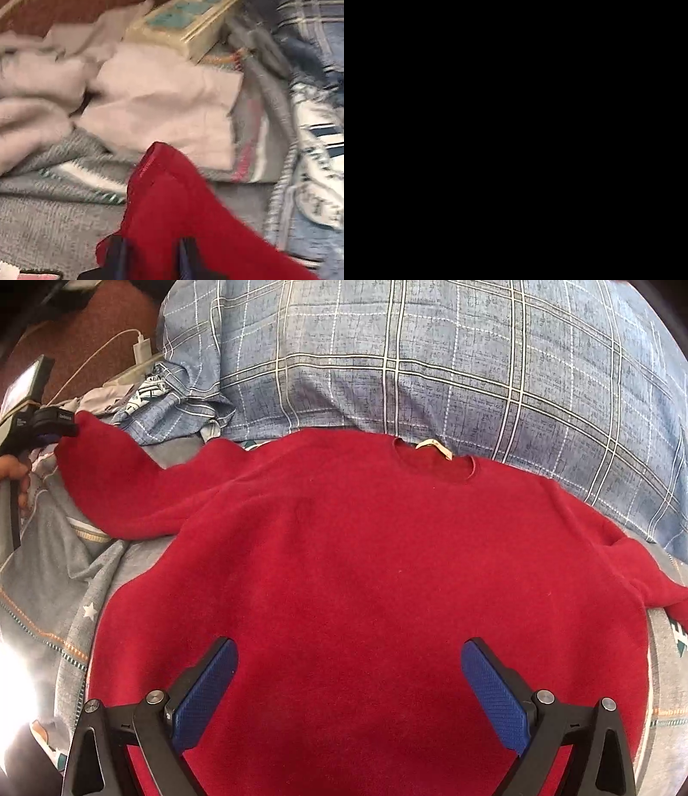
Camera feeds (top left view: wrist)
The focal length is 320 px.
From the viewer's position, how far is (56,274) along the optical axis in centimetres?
13.5

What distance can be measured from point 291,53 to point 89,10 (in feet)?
0.62

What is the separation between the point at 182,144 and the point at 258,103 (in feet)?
0.28

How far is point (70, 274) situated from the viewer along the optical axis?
0.14m

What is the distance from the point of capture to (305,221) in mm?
173

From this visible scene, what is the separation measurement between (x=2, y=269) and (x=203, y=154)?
128mm

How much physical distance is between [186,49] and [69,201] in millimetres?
155

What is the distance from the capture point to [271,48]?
0.28m

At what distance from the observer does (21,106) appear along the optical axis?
0.17 m

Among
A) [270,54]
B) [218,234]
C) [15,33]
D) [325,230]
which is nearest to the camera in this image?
[218,234]

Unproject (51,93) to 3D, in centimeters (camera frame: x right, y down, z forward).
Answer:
(-7.3, -2.9, 18.4)

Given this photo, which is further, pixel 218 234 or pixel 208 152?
pixel 208 152

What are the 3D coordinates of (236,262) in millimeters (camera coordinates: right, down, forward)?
(29, 53, 131)

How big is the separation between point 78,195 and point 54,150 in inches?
1.16

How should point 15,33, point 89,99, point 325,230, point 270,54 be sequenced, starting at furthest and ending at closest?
point 270,54 → point 15,33 → point 89,99 → point 325,230

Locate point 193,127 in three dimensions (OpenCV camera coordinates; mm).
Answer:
(14, -8, 199)

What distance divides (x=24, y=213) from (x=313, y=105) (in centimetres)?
21.1

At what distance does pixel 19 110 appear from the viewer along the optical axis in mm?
166

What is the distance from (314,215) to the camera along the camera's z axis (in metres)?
0.17

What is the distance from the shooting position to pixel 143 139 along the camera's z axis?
18.2 centimetres

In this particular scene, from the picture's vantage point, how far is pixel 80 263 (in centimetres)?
14.1

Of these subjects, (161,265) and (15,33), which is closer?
(161,265)
